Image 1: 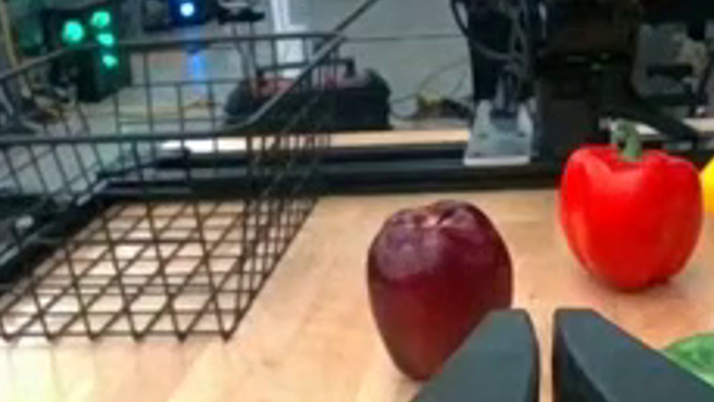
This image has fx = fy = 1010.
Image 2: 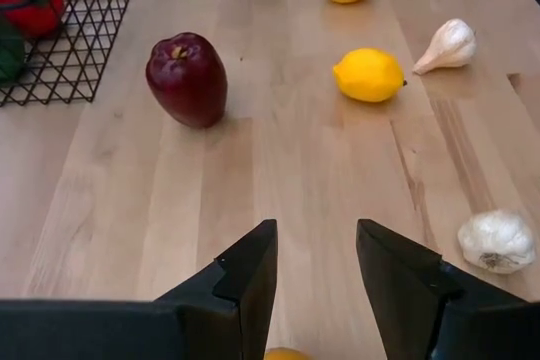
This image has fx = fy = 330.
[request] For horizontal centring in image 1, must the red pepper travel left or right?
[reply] Left.
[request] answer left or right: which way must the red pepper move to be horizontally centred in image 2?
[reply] Right.
